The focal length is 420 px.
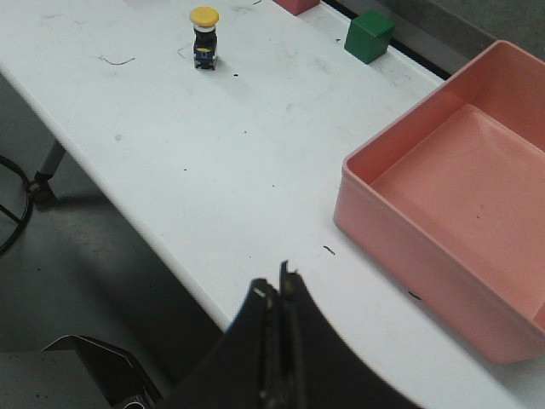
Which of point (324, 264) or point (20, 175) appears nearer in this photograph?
point (324, 264)

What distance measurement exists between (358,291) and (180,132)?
28.7 cm

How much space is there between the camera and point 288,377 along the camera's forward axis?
0.088 m

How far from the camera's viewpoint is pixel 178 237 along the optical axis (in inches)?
17.64

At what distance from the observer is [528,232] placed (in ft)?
1.597

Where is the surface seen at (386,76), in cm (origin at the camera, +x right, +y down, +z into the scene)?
(17.1, -17.4, 62.1)

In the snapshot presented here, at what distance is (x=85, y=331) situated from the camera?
112.7 cm

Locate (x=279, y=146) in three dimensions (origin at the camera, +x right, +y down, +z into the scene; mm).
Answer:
(12, -62, 532)

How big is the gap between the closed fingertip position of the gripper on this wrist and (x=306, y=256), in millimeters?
337

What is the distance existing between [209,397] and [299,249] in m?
0.394

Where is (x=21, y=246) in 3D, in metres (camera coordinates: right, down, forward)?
(-0.733, 0.154, 1.250)

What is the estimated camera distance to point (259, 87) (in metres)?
0.588

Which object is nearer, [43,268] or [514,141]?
[514,141]

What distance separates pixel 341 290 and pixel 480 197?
218 mm

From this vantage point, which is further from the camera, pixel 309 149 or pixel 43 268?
pixel 43 268

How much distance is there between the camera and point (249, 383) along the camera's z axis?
67 millimetres

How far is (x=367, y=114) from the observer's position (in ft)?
1.891

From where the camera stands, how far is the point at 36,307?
115.3 centimetres

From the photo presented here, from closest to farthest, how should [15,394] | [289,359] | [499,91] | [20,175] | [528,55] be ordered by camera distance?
[289,359] → [528,55] → [499,91] → [15,394] → [20,175]

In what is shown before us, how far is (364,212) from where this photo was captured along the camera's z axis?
0.411 m

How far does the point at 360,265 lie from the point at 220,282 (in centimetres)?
14.9

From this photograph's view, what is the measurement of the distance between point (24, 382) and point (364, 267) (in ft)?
1.865

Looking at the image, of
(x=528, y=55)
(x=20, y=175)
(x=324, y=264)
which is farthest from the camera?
(x=20, y=175)

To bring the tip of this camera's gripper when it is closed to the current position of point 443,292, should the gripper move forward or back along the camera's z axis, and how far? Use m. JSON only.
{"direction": "forward", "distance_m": 0.276}

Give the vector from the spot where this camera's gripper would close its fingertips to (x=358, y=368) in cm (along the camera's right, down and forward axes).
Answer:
(1.2, -0.3, -4.6)

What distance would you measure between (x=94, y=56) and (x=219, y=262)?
35.9 centimetres

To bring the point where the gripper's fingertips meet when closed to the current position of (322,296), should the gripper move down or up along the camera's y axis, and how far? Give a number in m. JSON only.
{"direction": "down", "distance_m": 0.072}
